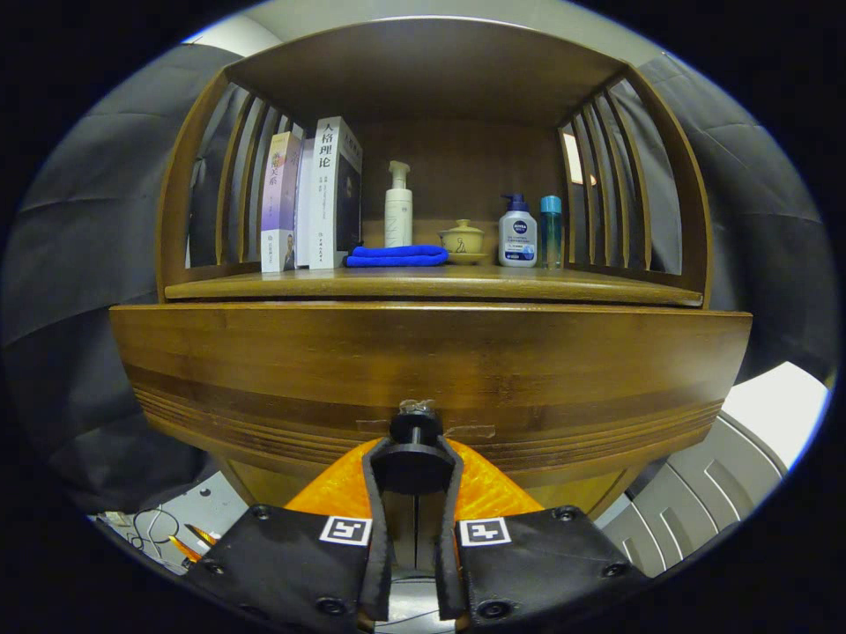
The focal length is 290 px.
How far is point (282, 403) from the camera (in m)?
0.162
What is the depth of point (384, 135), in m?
0.460
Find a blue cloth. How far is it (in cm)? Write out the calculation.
Location: (419, 254)
Opposite edges: (349, 255), (447, 255)
Span in the image = 447 - 349 = 98 px
Actual span ≈ 13.1 cm
Depth = focal length * actual span / span in the image = 290 * 13.1 / 98 = 38.8 cm
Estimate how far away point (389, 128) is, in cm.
45.5
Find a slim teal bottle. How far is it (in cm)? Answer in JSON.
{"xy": [549, 203], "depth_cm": 39.7}
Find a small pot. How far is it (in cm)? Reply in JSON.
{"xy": [463, 239], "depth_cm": 42.5}
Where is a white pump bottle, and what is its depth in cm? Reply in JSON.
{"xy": [400, 201], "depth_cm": 40.0}
